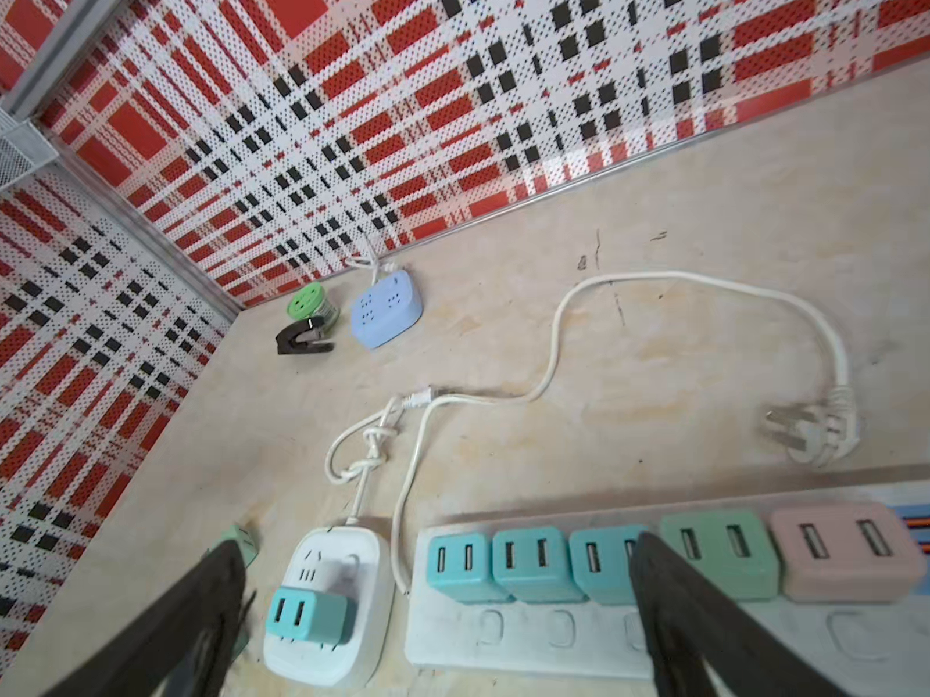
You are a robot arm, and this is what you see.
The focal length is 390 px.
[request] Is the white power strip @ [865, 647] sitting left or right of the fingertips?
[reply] Right
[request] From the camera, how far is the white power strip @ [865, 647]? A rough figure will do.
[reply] 16 cm
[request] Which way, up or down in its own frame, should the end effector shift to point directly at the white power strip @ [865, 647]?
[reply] Down
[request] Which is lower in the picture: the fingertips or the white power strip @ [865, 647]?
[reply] The white power strip @ [865, 647]
